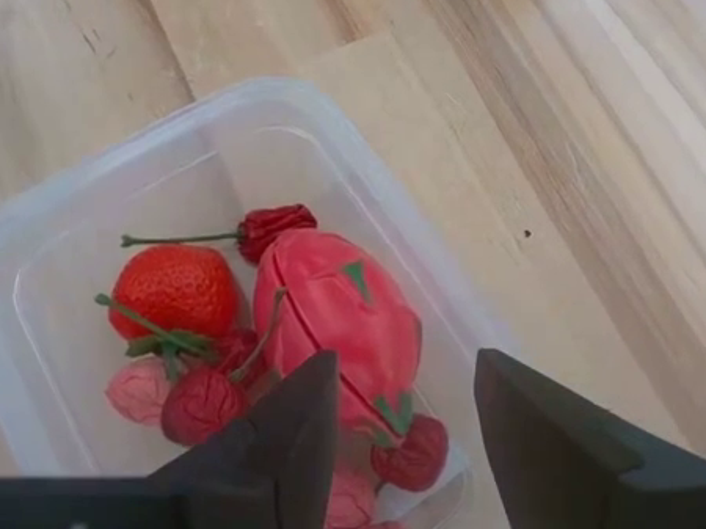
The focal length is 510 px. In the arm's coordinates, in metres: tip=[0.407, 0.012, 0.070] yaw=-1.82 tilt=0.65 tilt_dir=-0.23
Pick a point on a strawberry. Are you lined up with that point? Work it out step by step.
Strawberry: pixel (407, 465)
Where the gripper would land if it went straight down: (404, 382)
Error right in the image ≈ 0.001 m
Error up in the image ≈ -0.024 m
Image right, in the arm's axes = (cos(yaw), sin(yaw)) = (cos(-1.82), sin(-1.82)) = (-0.247, -0.969)
Image up, in the arm's axes = (-sin(yaw), cos(yaw)) = (0.969, -0.247)
Move = error right × image right + error up × image up = 0.001 × (-0.247, -0.969) + (-0.024) × (0.969, -0.247) = (-0.024, 0.005) m
Goal = tip + move = (0.407, 0.012) + (-0.024, 0.005) = (0.383, 0.017) m
Length of the move = √((-0.024)² + 0.005²) = 0.025 m
Lined up (within 0.02 m)? 0.025 ≥ 0.02, so no
